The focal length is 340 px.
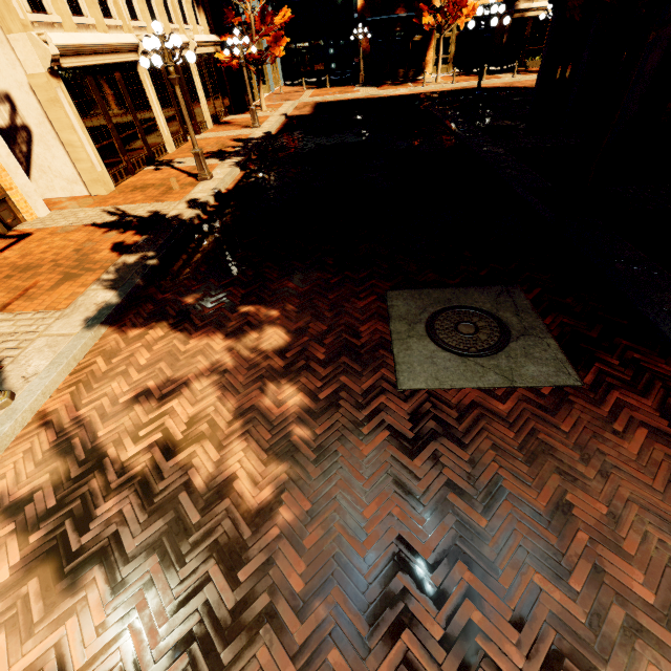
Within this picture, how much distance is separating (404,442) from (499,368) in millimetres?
1571

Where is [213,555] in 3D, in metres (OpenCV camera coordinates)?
(-1.02, 1.83, 2.80)

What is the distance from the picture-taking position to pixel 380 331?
15.5 ft

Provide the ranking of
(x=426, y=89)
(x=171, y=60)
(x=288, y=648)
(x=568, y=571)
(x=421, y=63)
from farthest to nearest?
(x=421, y=63), (x=426, y=89), (x=171, y=60), (x=568, y=571), (x=288, y=648)

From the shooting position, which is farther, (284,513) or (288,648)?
(284,513)

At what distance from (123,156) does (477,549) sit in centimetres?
1434

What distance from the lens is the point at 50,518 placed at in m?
3.15

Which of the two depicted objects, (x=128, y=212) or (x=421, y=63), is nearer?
(x=128, y=212)

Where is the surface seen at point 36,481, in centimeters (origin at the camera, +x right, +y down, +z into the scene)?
(-307, 150, 344)

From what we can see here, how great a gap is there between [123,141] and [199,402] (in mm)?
11974

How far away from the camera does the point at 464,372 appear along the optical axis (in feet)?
13.2

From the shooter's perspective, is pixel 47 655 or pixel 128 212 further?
pixel 128 212

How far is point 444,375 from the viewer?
4.01m

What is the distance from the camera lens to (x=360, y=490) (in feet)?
10.2

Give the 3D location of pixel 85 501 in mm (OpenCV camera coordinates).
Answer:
(-2416, 1606, 3242)

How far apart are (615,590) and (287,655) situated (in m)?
2.37

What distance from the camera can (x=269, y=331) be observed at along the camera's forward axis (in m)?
4.93

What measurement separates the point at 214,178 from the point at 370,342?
9.04 meters

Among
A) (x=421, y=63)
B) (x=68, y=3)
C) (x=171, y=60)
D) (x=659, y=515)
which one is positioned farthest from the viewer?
(x=421, y=63)

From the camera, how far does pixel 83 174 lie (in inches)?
396

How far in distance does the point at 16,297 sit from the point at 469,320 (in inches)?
309

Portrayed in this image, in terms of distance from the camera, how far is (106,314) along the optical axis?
538 centimetres

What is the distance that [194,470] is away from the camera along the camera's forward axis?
3385 mm
